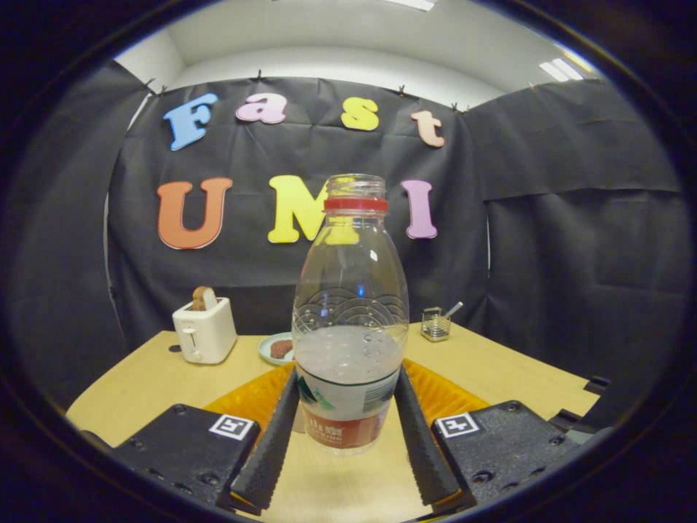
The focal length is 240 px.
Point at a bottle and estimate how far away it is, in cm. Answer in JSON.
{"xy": [353, 296], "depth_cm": 9.8}
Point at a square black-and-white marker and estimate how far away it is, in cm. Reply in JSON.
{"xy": [230, 426], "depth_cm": 6.2}
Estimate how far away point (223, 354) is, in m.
0.55
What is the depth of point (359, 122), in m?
0.94
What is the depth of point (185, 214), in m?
0.72
